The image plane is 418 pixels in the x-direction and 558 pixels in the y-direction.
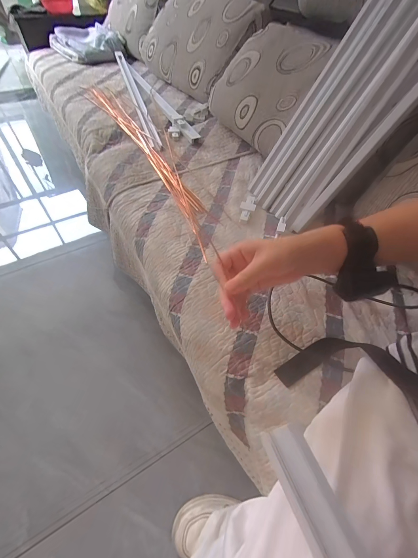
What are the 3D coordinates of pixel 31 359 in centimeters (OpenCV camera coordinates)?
(-51.2, 23.2, 73.6)

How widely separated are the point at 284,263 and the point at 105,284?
76.6cm

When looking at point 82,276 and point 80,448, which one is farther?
point 82,276

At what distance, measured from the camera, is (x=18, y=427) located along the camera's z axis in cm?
63.7

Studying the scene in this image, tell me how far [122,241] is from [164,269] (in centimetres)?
17.4

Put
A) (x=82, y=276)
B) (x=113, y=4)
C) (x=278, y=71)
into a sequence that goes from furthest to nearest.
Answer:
(x=113, y=4)
(x=82, y=276)
(x=278, y=71)

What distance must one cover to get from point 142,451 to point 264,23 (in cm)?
123.3

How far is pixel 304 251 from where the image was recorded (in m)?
0.301

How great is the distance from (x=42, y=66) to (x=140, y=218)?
107.4 centimetres

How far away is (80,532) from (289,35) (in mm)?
1297

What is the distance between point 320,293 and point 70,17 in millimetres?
1865

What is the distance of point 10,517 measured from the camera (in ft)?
1.748

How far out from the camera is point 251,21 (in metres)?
0.739

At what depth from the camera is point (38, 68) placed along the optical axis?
109.2 centimetres

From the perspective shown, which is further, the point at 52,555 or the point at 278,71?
the point at 278,71

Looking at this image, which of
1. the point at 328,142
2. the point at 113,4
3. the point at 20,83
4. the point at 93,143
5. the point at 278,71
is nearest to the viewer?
the point at 328,142

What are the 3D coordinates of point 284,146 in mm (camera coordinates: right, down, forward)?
(171, -299, 574)

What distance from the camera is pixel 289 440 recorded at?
0.692 feet

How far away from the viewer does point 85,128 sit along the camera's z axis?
2.610 feet

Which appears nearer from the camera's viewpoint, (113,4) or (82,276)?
(82,276)

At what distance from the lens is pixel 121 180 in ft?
2.062

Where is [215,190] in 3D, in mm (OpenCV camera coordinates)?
(17, -218, 630)

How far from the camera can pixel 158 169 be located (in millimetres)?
659
